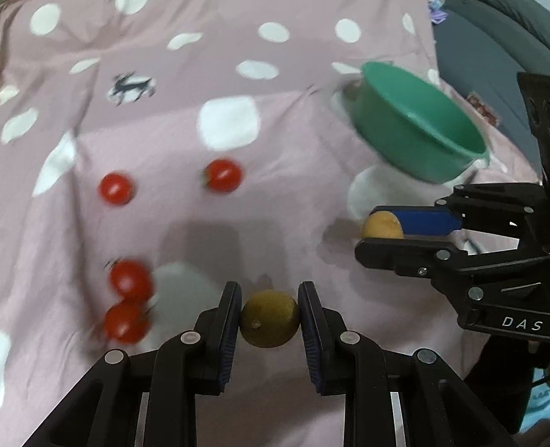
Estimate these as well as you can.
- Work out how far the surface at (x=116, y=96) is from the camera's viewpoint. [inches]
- 10.4 in.
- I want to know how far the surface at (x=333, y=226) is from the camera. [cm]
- 21.7 cm.
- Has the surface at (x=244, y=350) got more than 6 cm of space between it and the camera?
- Yes.
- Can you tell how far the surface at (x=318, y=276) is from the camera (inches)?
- 7.5 in.
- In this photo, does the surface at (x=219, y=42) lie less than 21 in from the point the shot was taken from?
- Yes.
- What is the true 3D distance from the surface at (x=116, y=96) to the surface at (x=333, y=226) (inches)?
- 12.3 in.
